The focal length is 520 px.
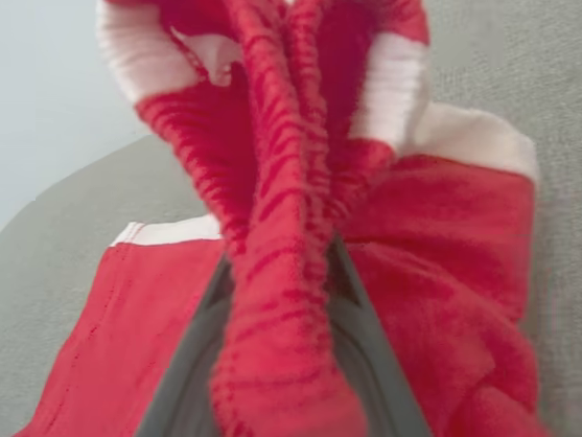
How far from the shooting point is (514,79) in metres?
0.22

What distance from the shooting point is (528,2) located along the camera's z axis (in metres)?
0.25

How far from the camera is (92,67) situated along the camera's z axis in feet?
2.10

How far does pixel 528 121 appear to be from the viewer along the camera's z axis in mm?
194

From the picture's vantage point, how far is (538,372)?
135 mm

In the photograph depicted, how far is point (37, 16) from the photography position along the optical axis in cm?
60.8

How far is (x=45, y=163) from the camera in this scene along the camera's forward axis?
0.78 meters

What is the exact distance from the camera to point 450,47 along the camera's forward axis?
267mm
